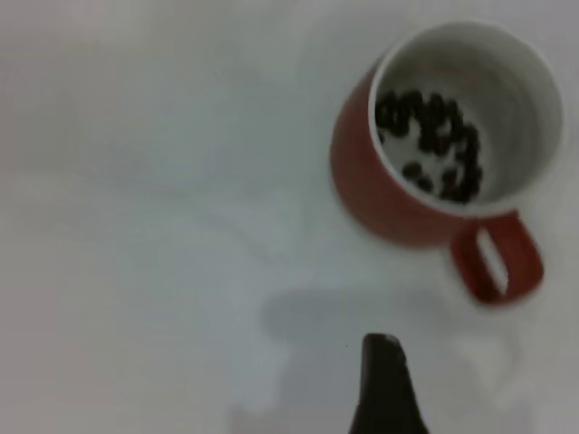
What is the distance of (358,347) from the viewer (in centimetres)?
29.6

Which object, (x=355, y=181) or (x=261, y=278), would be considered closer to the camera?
(x=355, y=181)

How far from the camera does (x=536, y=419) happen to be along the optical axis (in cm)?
29.5

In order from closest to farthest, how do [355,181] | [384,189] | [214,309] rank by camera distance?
[384,189] < [355,181] < [214,309]

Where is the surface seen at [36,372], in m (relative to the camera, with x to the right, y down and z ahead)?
(-0.128, 0.078, 0.288)

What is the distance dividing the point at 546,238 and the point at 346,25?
0.166 m

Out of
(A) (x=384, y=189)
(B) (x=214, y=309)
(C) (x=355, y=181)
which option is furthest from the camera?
(B) (x=214, y=309)

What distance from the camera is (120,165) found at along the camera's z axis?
30.7 cm

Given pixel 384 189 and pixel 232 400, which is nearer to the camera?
pixel 384 189

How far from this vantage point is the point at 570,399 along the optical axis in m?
0.297

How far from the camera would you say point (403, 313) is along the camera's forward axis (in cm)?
30.0

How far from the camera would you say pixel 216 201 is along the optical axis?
0.305 metres

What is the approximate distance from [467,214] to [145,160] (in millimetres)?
174

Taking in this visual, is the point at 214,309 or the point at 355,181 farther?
the point at 214,309

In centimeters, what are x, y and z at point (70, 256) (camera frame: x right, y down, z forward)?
(-11.5, 1.9, 29.8)

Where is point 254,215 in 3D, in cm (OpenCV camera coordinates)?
(-1.7, -0.3, 30.5)

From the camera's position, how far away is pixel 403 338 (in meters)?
0.298

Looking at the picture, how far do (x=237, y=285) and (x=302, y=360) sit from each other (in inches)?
2.09

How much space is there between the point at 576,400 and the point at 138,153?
0.273 meters

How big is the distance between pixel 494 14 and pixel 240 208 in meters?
0.188

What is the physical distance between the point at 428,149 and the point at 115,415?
0.717 feet

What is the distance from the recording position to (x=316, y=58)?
1.047 feet

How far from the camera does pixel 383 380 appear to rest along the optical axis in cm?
10.2
